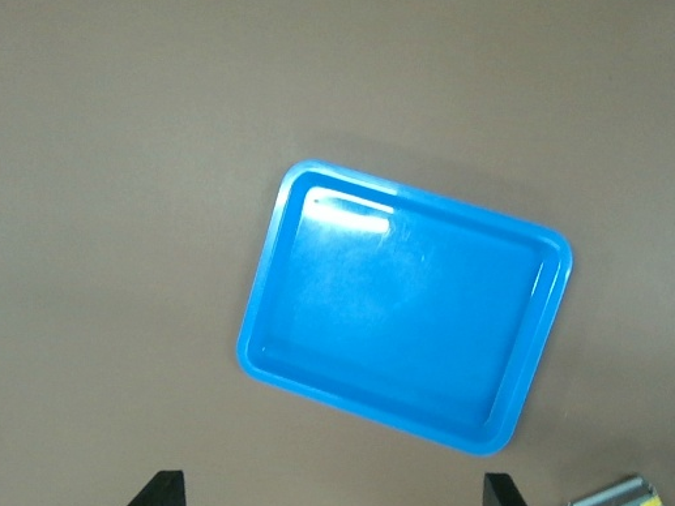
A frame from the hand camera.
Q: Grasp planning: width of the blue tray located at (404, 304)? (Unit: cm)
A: 33.3 cm
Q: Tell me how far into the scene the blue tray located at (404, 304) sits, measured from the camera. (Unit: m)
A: 0.598 m
